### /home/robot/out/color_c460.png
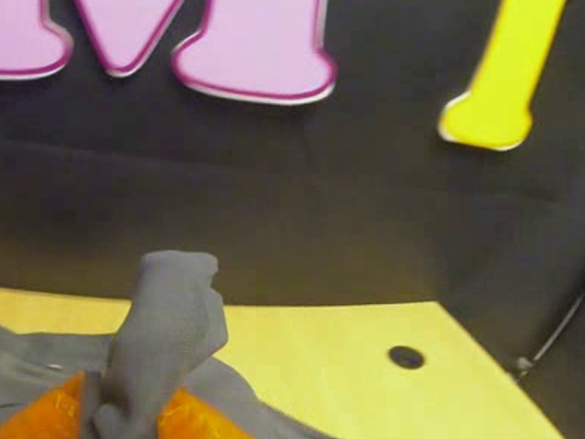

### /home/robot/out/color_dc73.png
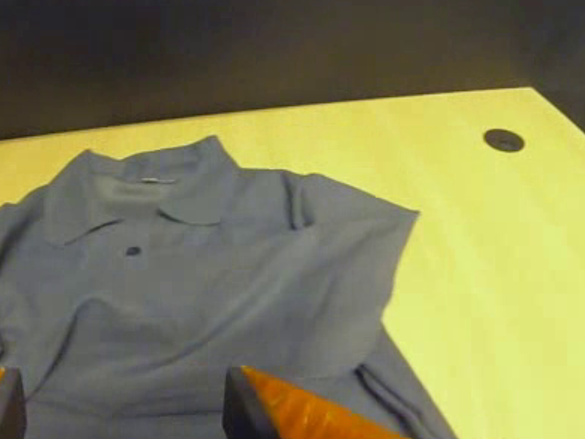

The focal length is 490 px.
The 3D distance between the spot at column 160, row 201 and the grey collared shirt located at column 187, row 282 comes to 13 cm.
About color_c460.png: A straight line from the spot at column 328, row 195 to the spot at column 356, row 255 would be 13 cm long.
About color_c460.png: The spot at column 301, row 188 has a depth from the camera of 53 cm.
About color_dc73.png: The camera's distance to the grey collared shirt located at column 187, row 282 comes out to 40 cm.
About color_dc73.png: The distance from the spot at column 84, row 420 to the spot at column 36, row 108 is 47 cm.
